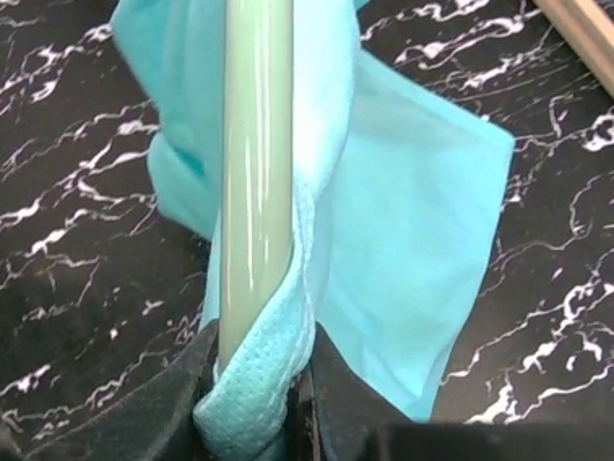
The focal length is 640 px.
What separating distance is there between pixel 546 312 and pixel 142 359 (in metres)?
0.303

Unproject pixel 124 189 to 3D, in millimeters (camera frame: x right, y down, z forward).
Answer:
(-150, -34, 522)

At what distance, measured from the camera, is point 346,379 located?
0.103 metres

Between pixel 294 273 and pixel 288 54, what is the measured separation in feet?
0.139

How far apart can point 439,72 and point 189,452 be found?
529mm

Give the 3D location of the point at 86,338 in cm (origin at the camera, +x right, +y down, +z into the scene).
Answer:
(-16.6, 8.2, 47.5)

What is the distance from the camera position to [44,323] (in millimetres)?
480

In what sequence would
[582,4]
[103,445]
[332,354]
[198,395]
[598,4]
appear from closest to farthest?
[103,445] < [198,395] < [332,354] < [582,4] < [598,4]

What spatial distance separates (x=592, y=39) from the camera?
0.539 metres

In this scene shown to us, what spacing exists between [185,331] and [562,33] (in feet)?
1.344

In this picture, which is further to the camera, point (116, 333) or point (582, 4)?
point (582, 4)

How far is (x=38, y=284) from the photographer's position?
1.616ft

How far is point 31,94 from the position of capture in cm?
55.9

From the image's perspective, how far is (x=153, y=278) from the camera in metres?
0.492

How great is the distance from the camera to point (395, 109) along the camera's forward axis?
1.735 ft

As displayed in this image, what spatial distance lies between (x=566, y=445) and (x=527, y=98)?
55.6 centimetres

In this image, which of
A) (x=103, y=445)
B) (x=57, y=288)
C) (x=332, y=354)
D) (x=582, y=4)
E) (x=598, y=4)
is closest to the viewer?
(x=103, y=445)

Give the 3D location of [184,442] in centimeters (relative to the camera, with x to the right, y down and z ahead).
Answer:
(-1.5, 2.6, 7.7)

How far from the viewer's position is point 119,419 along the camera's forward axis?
0.085 metres

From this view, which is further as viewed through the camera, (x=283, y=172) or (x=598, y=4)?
(x=598, y=4)

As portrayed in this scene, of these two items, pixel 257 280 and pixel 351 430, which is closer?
pixel 351 430

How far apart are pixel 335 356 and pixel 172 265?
0.395m

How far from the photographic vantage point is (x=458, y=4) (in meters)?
0.587
